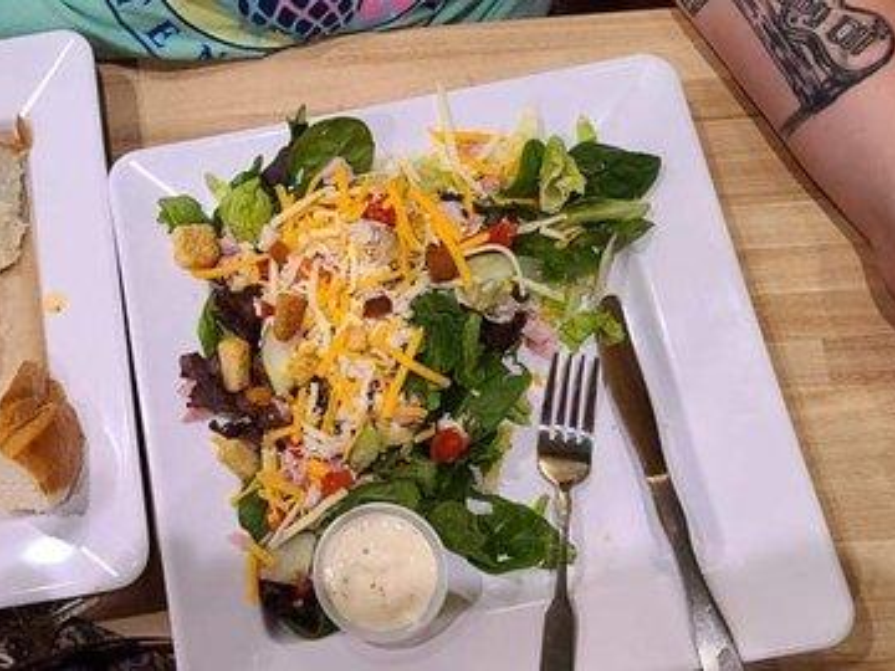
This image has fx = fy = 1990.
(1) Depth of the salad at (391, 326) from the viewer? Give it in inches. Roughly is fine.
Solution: 37
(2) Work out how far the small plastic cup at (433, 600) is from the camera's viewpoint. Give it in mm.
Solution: 880
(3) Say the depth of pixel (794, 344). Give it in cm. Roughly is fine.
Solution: 95
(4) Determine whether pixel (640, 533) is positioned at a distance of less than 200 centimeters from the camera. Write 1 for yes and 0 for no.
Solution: 1
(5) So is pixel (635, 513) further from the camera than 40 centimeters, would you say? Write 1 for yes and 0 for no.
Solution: 1
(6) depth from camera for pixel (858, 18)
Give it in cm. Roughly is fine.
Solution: 94
